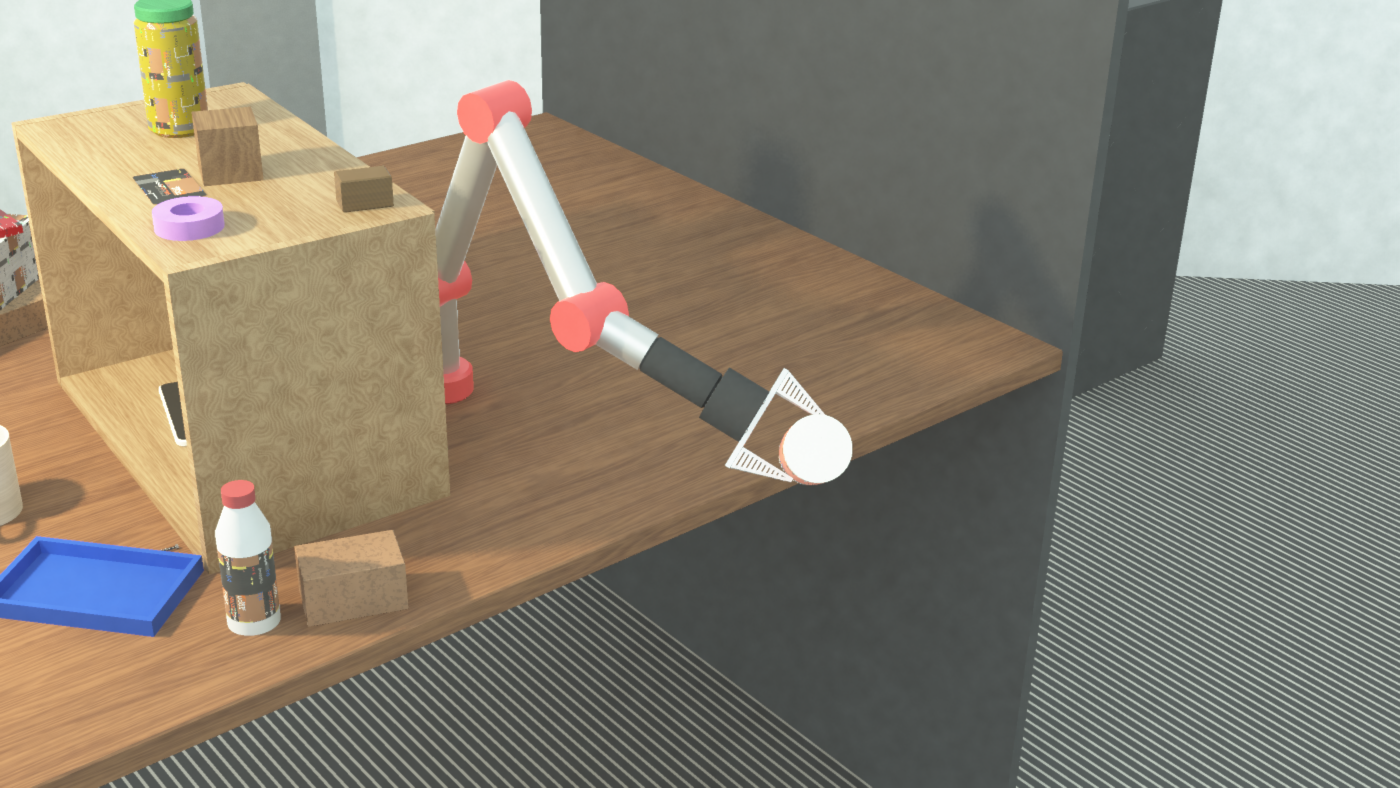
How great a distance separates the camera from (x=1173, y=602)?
10.759 ft

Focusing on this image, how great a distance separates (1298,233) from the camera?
456.4cm

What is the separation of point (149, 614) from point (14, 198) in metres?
3.46

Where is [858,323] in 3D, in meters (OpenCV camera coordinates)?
(0.210, -0.093, 2.246)

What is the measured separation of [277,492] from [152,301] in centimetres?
47.6

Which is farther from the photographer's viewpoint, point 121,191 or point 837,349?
point 837,349

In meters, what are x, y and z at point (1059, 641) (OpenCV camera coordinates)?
(0.670, 0.461, 3.160)

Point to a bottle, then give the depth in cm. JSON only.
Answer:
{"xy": [815, 450], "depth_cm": 162.6}

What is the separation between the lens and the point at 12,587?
1673 mm

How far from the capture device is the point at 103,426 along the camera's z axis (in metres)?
1.94

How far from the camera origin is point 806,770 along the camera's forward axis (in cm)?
282.9

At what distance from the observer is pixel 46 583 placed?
5.513 feet

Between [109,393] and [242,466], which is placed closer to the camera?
[242,466]

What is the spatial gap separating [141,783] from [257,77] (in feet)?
6.76

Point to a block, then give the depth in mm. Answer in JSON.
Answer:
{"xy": [227, 146], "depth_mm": 1729}

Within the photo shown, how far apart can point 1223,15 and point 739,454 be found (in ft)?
10.08

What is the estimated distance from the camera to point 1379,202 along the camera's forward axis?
4.51m

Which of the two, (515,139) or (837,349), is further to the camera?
(837,349)

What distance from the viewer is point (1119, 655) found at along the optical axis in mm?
3127
